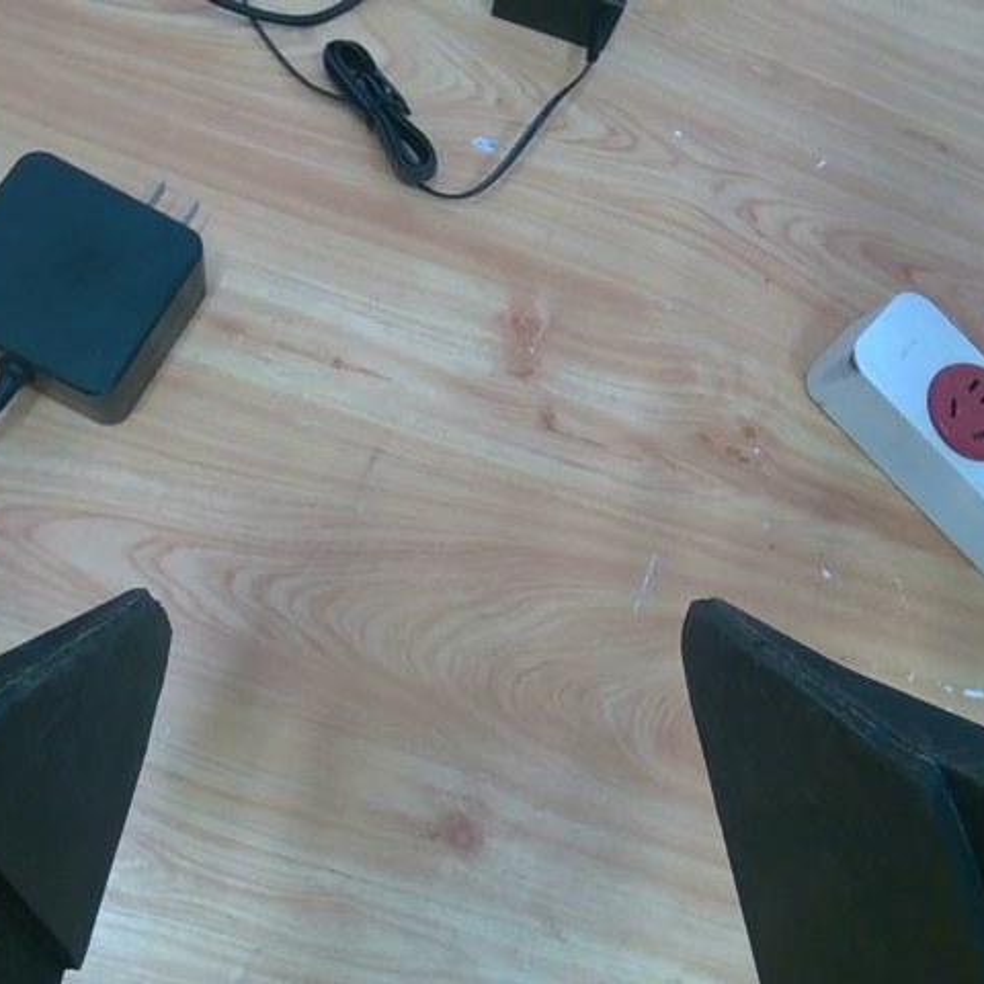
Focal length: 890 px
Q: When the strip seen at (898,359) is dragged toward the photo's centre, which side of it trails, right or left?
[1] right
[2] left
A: [1] right
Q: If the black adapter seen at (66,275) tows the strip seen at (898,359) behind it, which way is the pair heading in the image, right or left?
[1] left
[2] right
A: [1] left
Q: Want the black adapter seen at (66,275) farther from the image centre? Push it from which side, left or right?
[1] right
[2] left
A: [1] right
